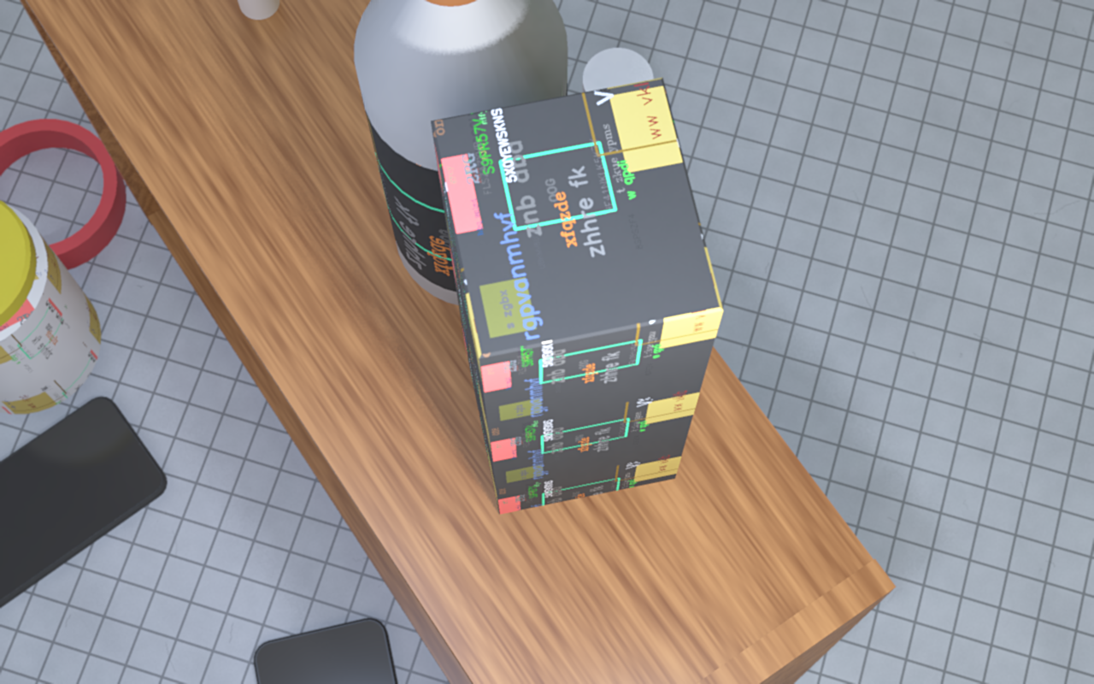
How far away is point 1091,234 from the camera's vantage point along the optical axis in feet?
3.289

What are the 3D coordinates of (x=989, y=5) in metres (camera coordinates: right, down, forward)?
(0.282, -0.215, 1.054)

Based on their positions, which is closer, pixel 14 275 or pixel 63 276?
pixel 14 275

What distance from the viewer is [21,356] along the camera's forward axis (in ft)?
2.910

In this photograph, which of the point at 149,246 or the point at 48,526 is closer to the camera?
the point at 48,526

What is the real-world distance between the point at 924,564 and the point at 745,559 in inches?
13.54

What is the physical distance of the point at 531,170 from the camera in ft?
1.544

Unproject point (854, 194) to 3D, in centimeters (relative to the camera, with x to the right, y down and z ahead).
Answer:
(18.8, -9.0, 101.1)

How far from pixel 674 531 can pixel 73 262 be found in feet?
1.656

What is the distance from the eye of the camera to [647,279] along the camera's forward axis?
46.0 centimetres

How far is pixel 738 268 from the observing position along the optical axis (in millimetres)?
996

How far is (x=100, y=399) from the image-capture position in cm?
96.1

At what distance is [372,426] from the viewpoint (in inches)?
25.30

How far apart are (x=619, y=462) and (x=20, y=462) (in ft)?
1.593

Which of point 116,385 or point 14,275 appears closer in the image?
point 14,275

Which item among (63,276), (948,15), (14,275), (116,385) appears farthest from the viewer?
(948,15)

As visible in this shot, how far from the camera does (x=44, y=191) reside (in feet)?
3.325

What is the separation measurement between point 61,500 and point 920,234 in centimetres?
53.0

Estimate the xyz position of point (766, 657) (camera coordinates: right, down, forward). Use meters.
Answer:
(0.081, 0.117, 0.612)

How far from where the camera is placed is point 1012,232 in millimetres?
1003

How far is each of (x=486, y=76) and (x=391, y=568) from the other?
1.553 ft

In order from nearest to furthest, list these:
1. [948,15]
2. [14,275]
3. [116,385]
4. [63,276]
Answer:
[14,275]
[63,276]
[116,385]
[948,15]

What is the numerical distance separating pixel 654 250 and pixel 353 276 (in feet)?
0.746
